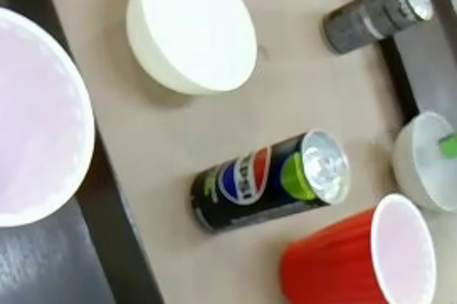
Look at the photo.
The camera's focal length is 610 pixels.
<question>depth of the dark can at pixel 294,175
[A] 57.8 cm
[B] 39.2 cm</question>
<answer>B</answer>
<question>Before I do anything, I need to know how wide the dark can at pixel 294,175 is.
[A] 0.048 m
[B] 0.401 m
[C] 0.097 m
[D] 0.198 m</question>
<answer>A</answer>
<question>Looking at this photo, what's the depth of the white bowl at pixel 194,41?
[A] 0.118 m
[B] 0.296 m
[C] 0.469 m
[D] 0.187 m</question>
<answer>C</answer>
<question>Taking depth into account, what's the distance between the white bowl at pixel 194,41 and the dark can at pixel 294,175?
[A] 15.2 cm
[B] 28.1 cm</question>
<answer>A</answer>
